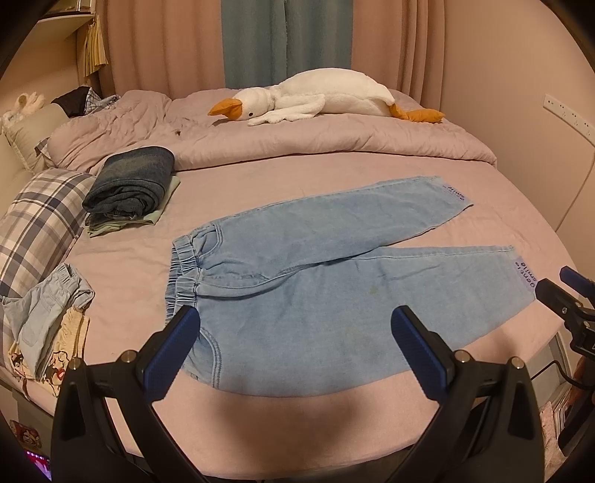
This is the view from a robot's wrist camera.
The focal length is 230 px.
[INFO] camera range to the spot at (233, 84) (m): 1.000
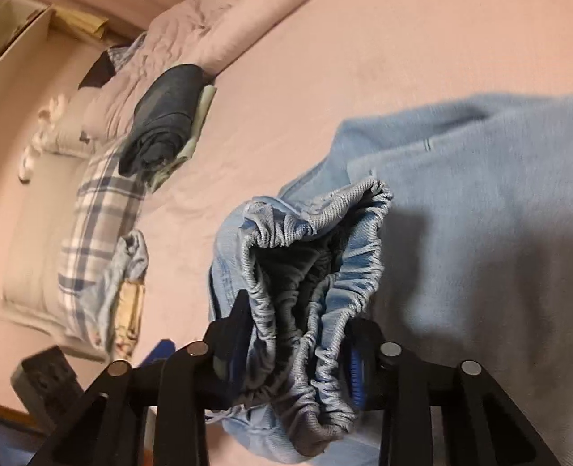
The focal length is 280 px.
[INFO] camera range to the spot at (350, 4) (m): 0.237
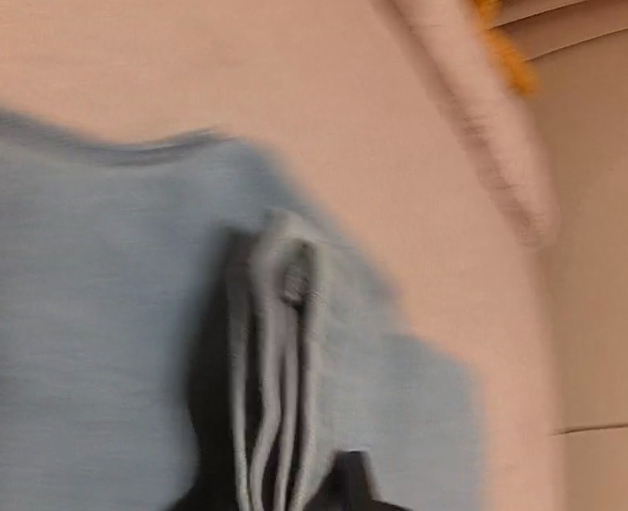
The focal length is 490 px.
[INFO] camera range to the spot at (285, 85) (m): 0.232
